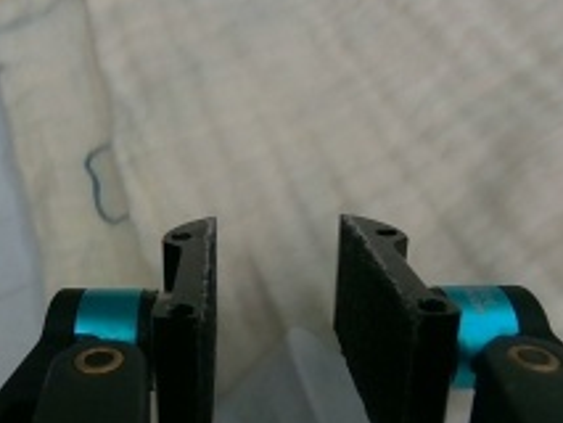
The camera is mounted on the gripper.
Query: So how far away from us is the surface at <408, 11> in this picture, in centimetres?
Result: approx. 15.9 centimetres
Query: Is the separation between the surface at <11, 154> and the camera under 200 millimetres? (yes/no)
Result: yes
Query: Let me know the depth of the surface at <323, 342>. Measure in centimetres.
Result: approx. 11.5 centimetres
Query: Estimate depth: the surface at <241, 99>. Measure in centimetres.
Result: approx. 14.8 centimetres
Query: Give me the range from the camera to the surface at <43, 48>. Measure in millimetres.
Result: approx. 163 millimetres
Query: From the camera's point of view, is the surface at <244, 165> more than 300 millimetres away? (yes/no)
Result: no
